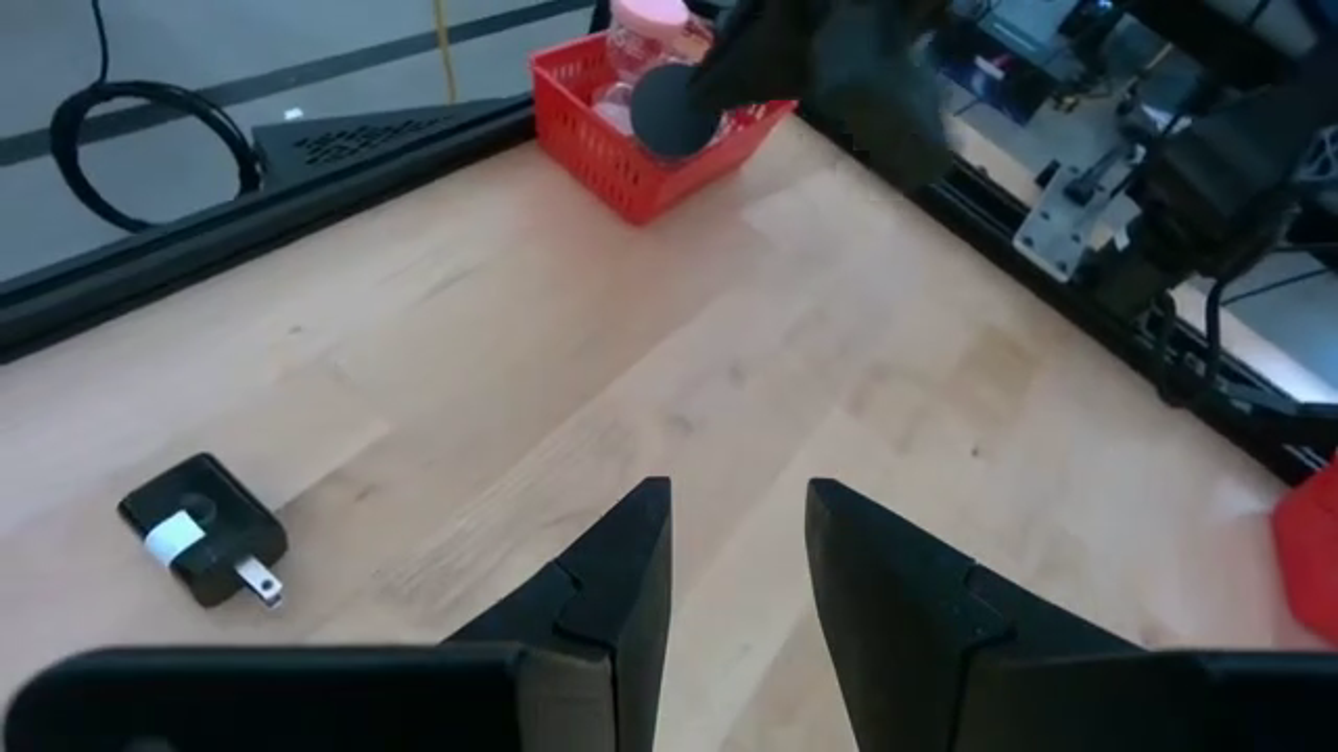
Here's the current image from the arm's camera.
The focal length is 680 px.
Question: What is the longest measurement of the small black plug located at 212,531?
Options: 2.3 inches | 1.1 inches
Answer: 2.3 inches

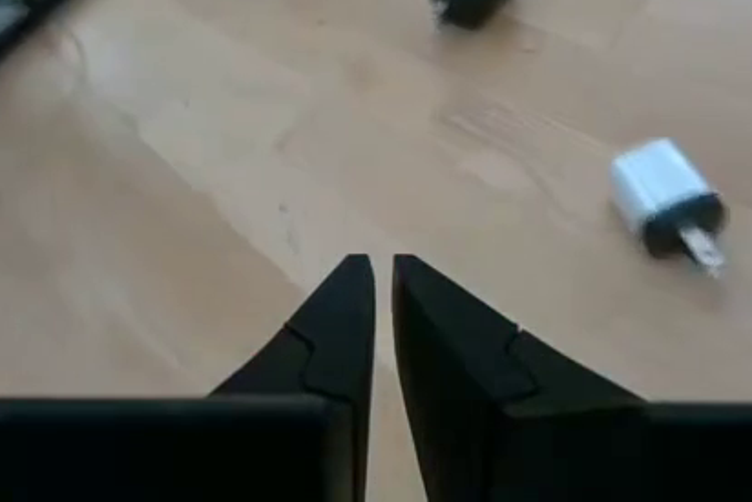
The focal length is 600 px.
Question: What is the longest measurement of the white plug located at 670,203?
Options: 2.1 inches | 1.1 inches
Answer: 2.1 inches

